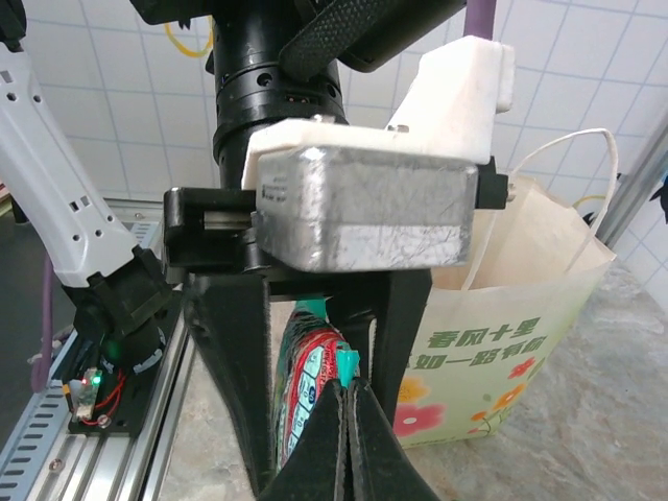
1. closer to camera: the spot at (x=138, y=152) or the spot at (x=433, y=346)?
The spot at (x=433, y=346), I think.
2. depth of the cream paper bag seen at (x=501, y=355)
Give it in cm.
Its depth is about 30.8 centimeters.
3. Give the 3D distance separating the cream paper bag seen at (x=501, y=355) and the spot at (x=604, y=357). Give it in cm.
Approximately 35.8 centimeters.
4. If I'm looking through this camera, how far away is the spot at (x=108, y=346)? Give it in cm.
Estimated at 42.3 centimeters.
